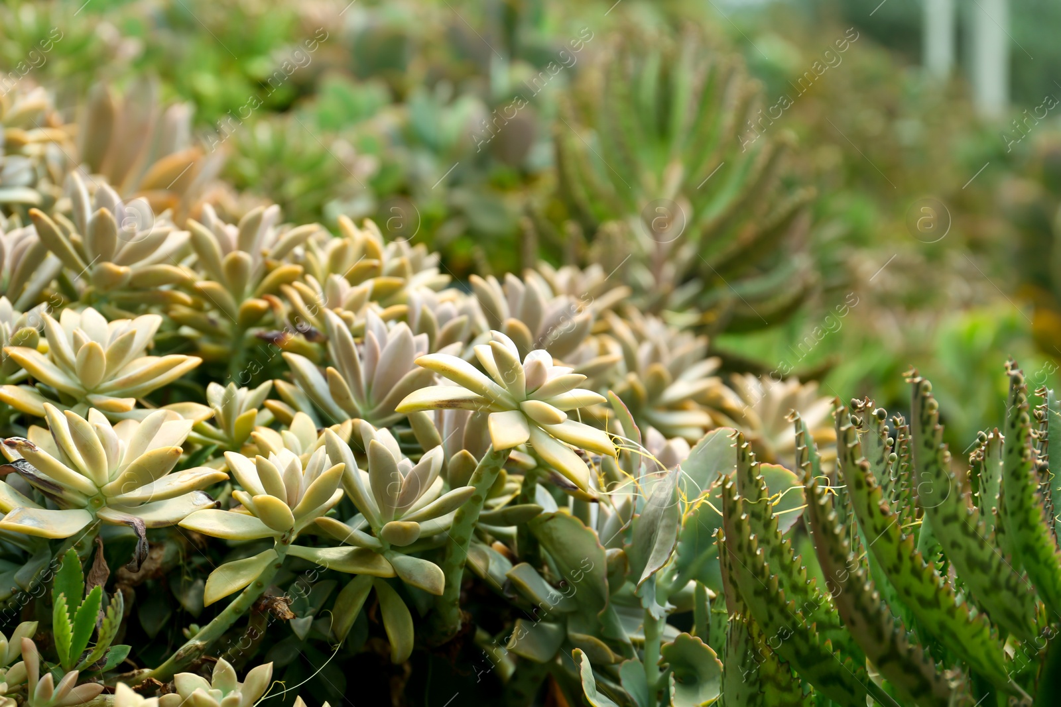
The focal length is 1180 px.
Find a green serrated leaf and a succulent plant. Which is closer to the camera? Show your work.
Green serrated leaf: pixel (965, 525), depth ≈ 50.3 cm
Succulent plant: pixel (682, 181), depth ≈ 124.8 cm
Depths: 50.3 < 124.8
Answer: green serrated leaf
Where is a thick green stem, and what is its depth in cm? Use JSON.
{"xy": [463, 543], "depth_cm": 55.7}
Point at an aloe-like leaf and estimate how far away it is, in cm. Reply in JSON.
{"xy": [918, 576], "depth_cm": 49.6}
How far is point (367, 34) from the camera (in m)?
1.503
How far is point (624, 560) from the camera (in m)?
0.603
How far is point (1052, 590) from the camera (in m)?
0.506
